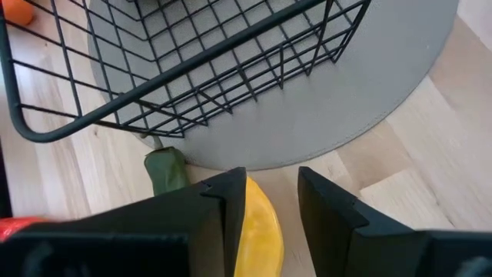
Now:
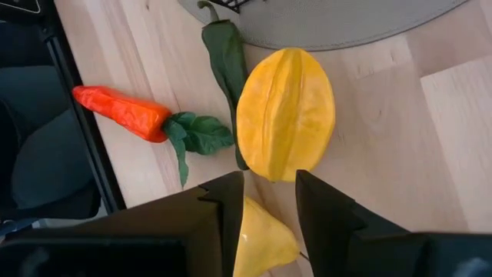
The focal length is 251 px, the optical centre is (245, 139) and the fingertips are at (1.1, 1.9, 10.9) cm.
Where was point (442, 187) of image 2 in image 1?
out of view
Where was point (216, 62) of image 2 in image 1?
[158, 188]
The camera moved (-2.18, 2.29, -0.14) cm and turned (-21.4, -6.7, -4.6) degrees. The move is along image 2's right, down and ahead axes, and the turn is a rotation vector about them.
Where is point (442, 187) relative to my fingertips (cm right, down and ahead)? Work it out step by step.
Same point in image 1: out of view, so can't triangulate
Depth: about 19.6 cm
Right of the camera: about 15.6 cm
Down from the camera: about 3.8 cm
Offset = (right, down, depth) - fingertips = (15.6, 3.8, 19.6) - (1.1, 1.9, 10.9) = (14.5, 1.9, 8.7) cm
Between the fingers? no
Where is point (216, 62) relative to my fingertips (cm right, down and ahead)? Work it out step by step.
Same point in image 1: (158, 188)
Lens distortion: small
Without the rotation = (158, 188) rotated by (21.4, 6.7, 4.6) degrees = (190, 87)
Shift in x = 190 - 216 = -26 px
Pixels from centre = 190 - 245 = -55 px
Depth = (focal length * move right - pixels from centre * move ahead) / shift = (251 * (-2.18) - (-55) * (-0.14)) / (-26) = (-547.18 - 7.7) / (-26) = -554.88 / (-26) = 21.3 cm
Right of the camera = (x - centre x) * depth / focal length = (216 - 245) * 21.3 / 251 = -2.5 cm
Down from the camera = (y - centre y) * depth / focal length = (62 - 139) * 21.3 / 251 = -6.5 cm
Offset = (right, down, depth) - fingertips = (-2.5, -6.5, 21.3) - (1.1, 1.9, 10.9) = (-3.6, -8.4, 10.4) cm
Between the fingers? no
